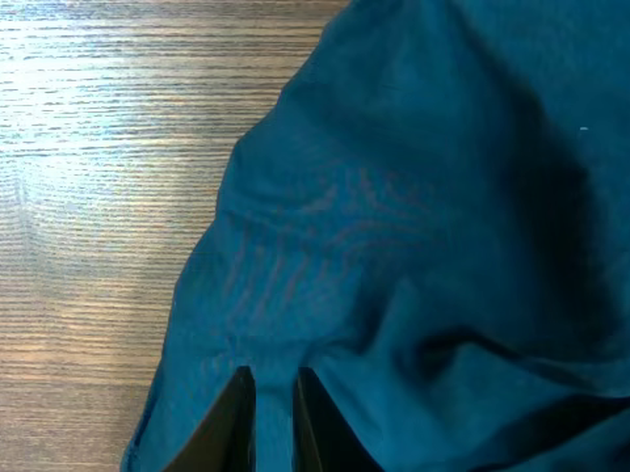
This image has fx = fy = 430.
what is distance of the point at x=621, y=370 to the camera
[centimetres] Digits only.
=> 19.3
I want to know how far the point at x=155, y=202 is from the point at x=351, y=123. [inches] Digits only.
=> 3.3
